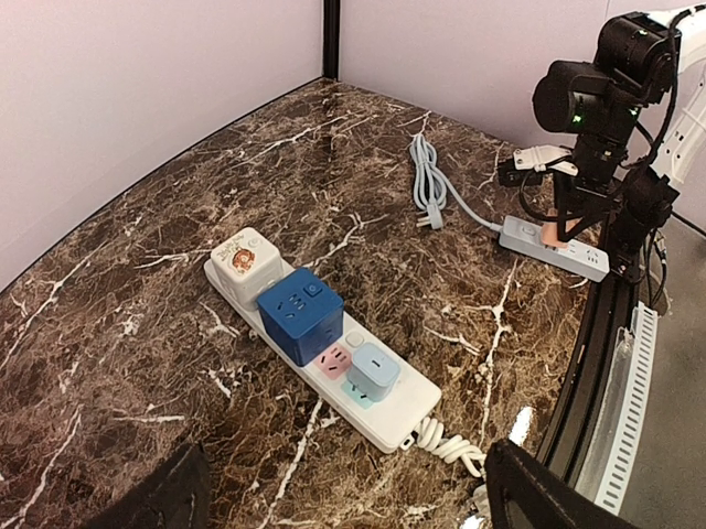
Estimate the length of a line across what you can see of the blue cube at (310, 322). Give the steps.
Actual size ≈ 7.9 cm
Edges: (277, 282), (329, 346)
Apparent size = √((329 - 277)² + (346 - 282)²) = 82 px
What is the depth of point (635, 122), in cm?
29.5
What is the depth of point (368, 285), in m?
0.459
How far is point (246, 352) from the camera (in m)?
0.397
